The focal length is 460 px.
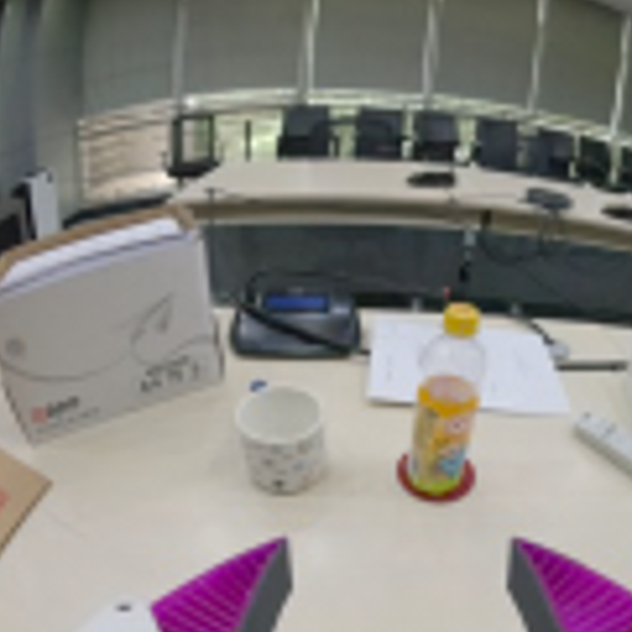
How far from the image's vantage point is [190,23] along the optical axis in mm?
4084

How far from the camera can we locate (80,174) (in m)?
4.64

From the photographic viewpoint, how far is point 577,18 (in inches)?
164.35

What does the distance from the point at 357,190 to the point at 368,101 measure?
3.56 metres

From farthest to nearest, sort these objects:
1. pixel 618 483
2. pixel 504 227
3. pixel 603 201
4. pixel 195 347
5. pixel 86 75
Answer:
1. pixel 86 75
2. pixel 603 201
3. pixel 504 227
4. pixel 195 347
5. pixel 618 483

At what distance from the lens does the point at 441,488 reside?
0.44 metres

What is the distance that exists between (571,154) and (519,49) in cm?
148.0

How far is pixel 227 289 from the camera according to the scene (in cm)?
217.0

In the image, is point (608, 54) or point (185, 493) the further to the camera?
point (608, 54)

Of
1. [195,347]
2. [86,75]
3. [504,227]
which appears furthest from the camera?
[86,75]

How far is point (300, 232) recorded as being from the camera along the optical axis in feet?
6.65

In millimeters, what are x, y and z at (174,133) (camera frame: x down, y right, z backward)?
(-1941, -1550, -4390)

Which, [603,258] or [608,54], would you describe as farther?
[608,54]

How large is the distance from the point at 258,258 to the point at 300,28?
11.882ft

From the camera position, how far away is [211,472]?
0.50m

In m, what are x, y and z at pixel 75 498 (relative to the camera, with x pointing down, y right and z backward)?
(0.202, -0.301, -0.460)

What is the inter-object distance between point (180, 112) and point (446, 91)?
9.886 ft

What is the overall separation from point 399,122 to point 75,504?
472.9 centimetres

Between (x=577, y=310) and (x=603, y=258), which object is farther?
(x=577, y=310)

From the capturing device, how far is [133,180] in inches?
192.26

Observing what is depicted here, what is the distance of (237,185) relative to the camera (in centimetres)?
193.1

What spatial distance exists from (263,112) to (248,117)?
18.0 centimetres

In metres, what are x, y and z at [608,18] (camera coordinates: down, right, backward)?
(-4.213, 3.514, -4.105)
